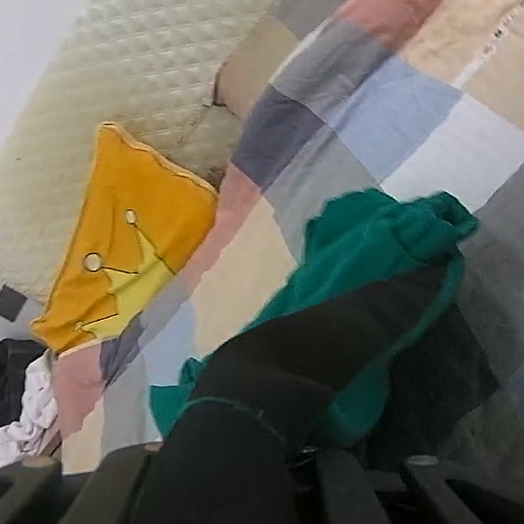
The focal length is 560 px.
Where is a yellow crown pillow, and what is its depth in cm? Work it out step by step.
Position in the image: (148, 211)
Edges: (100, 338), (161, 156)
Span in the image = √((161 − 100)² + (338 − 156)²) = 192 px
True span ≈ 45.6 cm
Distance = focal length × true span / span in the image = 560 × 45.6 / 192 = 133.0 cm
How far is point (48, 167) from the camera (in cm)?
136.3
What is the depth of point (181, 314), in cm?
104.8
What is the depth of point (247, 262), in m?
0.92
